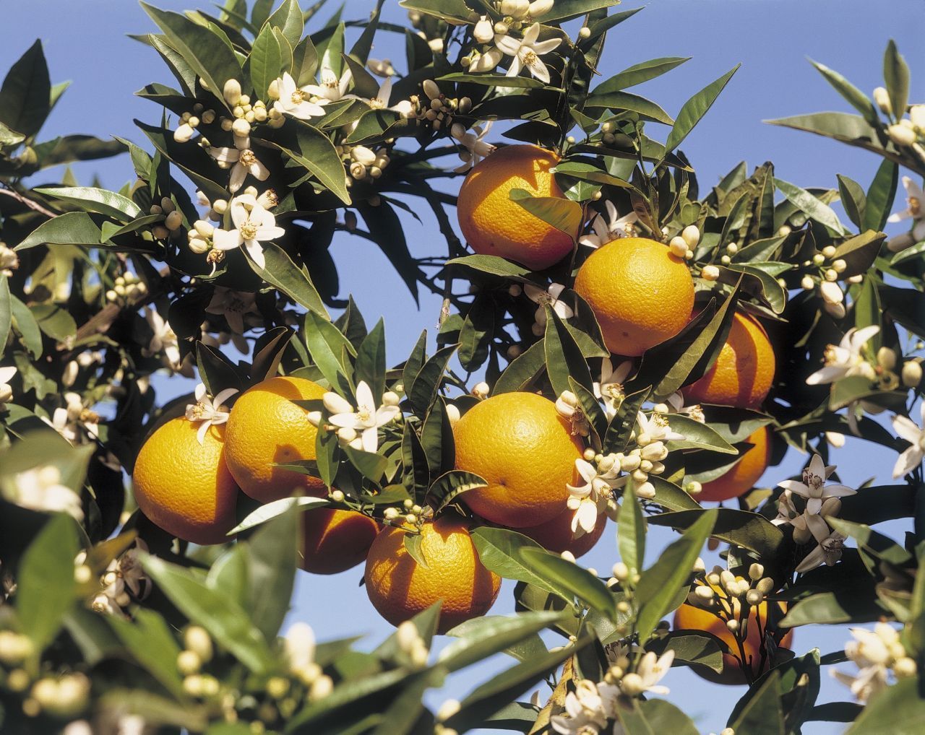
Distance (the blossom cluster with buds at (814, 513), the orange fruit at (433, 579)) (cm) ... 21.2
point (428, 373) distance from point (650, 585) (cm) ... 18.2
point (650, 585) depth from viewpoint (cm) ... 62.3
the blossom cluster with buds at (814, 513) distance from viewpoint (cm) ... 75.3
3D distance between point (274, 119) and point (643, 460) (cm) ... 29.1
